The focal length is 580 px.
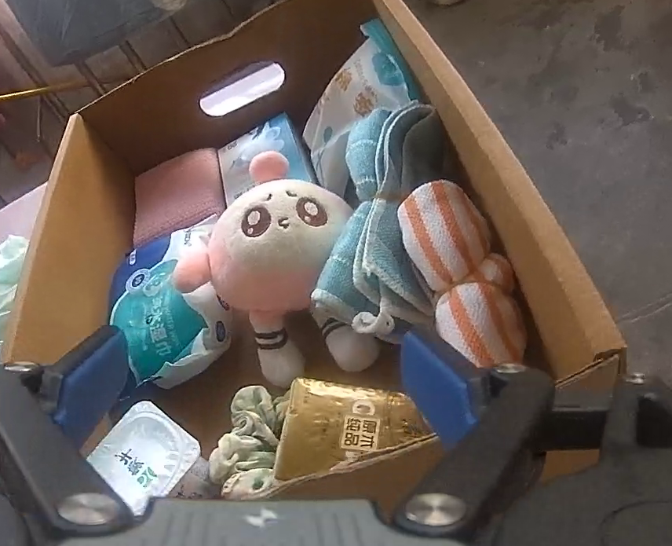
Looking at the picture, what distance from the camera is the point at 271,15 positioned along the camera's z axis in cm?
43.8

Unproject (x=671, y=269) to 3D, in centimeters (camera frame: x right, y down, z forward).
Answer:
(47.8, 0.9, 74.0)

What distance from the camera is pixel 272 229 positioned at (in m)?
0.33

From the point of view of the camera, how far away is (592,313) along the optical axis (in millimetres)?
180

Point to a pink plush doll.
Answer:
[282, 243]

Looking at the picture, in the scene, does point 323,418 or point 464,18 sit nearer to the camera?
point 323,418

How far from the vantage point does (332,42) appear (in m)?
0.46

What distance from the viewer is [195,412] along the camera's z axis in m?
0.36

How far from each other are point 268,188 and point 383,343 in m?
0.11

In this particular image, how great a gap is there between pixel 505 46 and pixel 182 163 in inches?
35.50

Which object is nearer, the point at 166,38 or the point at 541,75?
the point at 541,75

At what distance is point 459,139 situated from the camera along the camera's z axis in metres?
0.30

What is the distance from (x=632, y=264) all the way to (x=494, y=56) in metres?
0.57

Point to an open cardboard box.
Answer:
(529,200)

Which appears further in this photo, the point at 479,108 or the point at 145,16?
the point at 145,16

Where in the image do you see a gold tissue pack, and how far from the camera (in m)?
(352, 424), 0.270 m

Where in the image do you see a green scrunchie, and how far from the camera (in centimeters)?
(250, 428), 30.1 centimeters

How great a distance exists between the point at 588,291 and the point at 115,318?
305 millimetres

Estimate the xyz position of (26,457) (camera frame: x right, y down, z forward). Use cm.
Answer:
(-3.8, 2.4, 6.4)

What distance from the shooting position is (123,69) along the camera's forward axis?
1.55 m

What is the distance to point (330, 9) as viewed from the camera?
1.447ft
